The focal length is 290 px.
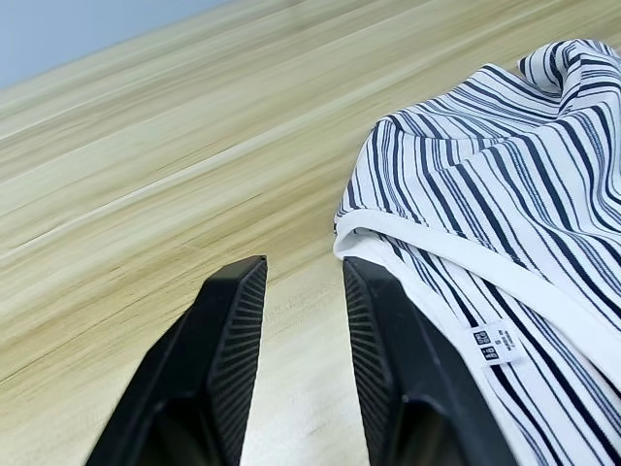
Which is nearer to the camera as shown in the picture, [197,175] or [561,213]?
[561,213]

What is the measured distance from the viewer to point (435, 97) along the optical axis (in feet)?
0.81

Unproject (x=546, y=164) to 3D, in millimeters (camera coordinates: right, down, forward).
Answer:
(132, -48, 166)

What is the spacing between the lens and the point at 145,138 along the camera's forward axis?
0.970 feet

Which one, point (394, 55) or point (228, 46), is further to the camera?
point (228, 46)

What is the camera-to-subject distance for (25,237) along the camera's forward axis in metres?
0.23

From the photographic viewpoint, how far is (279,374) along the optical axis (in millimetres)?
133

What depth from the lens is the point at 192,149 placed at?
0.27 meters

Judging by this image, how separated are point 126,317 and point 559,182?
251mm

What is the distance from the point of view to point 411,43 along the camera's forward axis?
32.2cm

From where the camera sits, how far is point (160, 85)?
14.76 inches

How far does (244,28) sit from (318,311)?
1.652ft

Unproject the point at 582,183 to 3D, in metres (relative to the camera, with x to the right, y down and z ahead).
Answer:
(0.145, -0.036, 0.157)

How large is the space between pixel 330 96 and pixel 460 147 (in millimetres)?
141

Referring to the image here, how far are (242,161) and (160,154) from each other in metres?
0.09

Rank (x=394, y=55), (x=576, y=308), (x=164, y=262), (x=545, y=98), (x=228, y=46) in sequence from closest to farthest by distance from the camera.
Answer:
(x=576, y=308), (x=164, y=262), (x=545, y=98), (x=394, y=55), (x=228, y=46)

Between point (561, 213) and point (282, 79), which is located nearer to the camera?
point (561, 213)

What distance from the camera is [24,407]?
144 mm

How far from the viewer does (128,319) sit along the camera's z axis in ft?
0.54

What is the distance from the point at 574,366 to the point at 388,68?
293mm

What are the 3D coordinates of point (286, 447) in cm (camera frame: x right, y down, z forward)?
(-1.0, 7.8, 11.6)

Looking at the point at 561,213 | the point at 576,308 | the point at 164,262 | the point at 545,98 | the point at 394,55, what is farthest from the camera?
the point at 394,55

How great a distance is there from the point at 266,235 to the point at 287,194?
0.125ft
